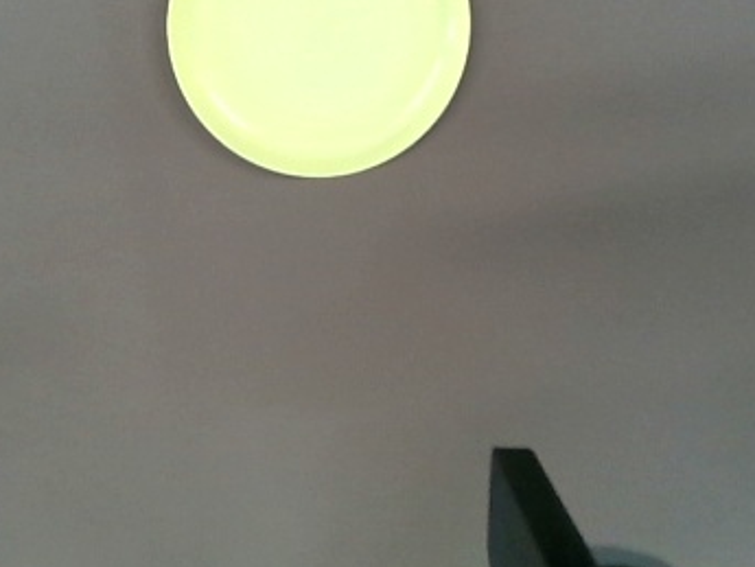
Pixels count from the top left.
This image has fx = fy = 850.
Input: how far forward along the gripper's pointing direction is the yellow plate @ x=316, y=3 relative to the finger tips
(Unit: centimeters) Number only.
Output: 37.6
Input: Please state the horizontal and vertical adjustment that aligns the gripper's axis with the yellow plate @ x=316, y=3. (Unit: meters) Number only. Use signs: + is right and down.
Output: (+0.021, -0.114)
